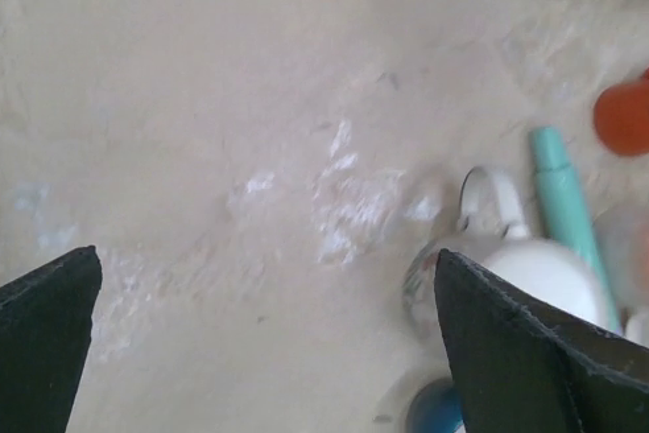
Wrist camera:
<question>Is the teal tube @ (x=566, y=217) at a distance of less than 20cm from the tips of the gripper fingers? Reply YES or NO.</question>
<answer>NO</answer>
